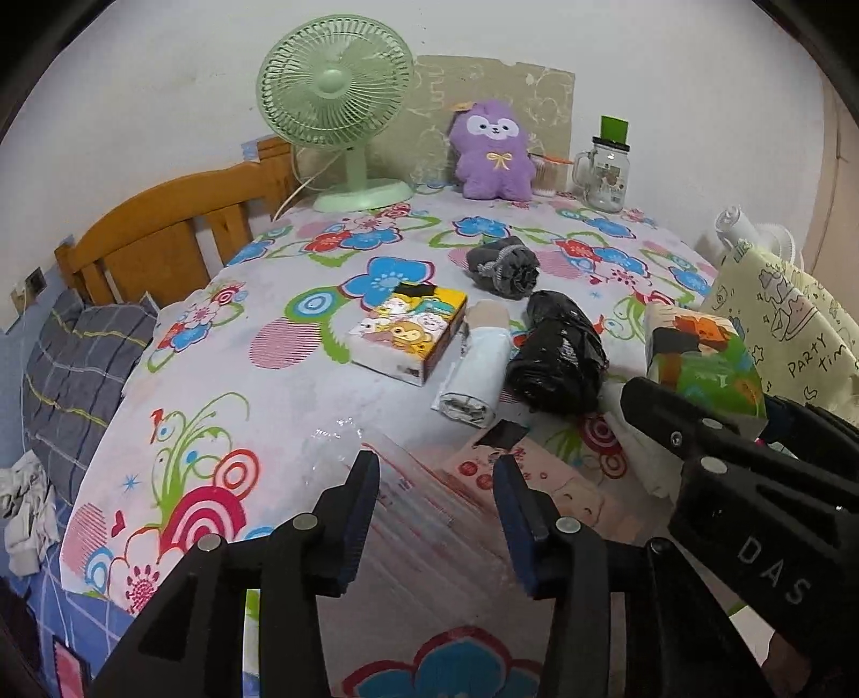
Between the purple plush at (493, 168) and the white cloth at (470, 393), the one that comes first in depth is the white cloth.
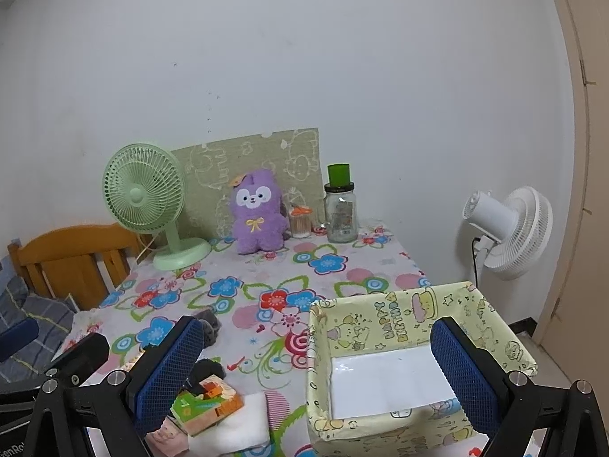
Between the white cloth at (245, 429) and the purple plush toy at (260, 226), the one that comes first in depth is the white cloth.
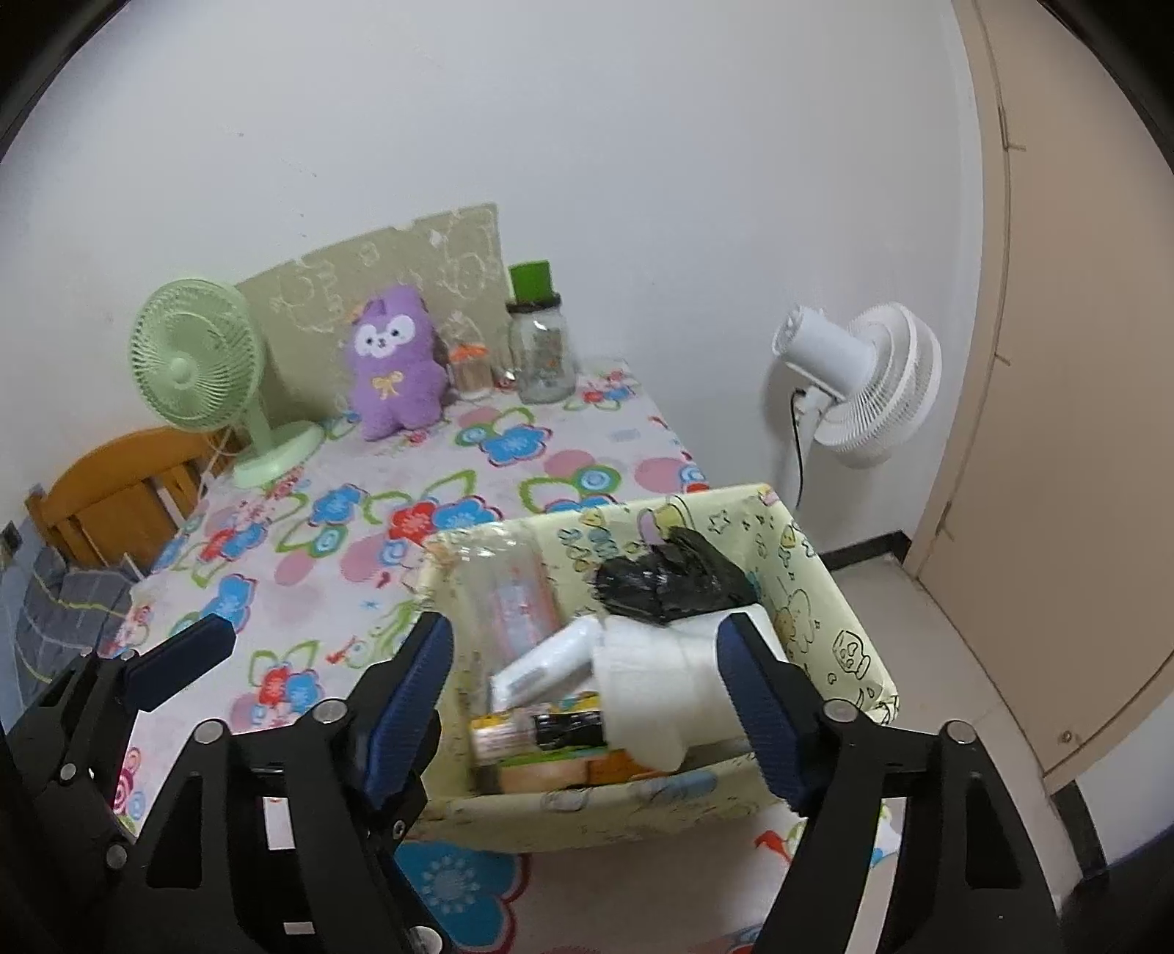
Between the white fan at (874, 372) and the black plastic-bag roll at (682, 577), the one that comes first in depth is the black plastic-bag roll.
